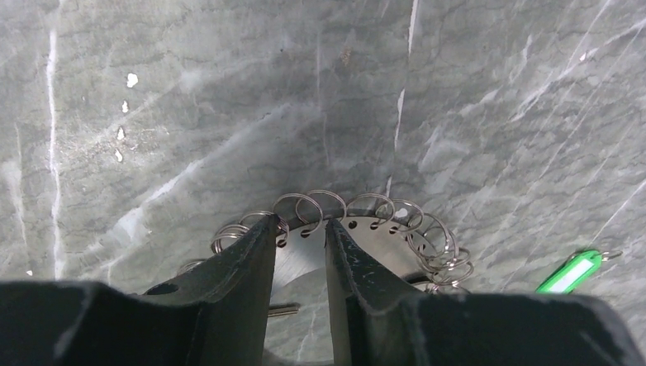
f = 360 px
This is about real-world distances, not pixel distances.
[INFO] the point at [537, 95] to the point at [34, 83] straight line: 19.7cm
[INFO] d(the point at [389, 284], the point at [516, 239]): 15.9cm
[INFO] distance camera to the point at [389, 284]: 8.1cm
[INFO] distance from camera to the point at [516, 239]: 20.6cm
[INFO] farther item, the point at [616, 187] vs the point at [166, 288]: The point at [616, 187]
